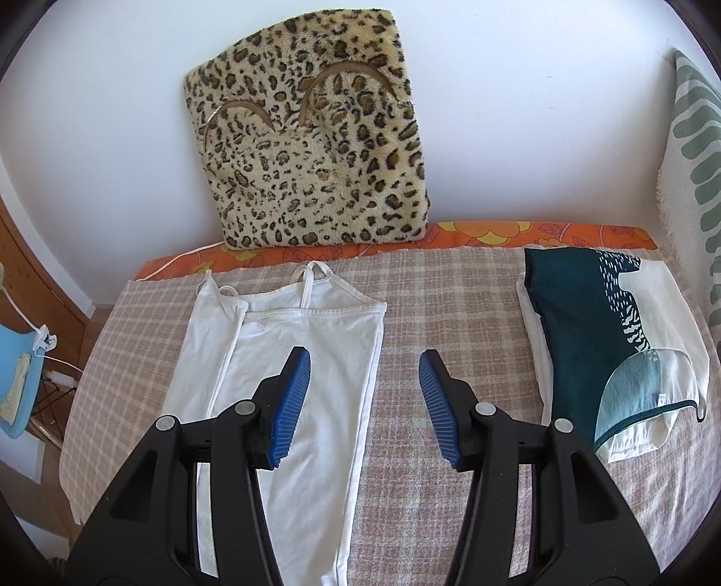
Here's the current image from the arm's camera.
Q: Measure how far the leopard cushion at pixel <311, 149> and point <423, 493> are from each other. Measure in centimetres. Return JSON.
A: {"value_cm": 43}
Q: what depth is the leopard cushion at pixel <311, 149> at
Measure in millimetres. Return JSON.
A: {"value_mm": 361}
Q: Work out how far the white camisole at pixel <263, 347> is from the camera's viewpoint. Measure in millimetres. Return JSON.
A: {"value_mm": 321}
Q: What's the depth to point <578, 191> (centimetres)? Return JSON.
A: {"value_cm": 38}
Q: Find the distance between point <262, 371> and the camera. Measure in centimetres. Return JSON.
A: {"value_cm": 30}
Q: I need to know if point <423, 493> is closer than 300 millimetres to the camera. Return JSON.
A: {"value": true}
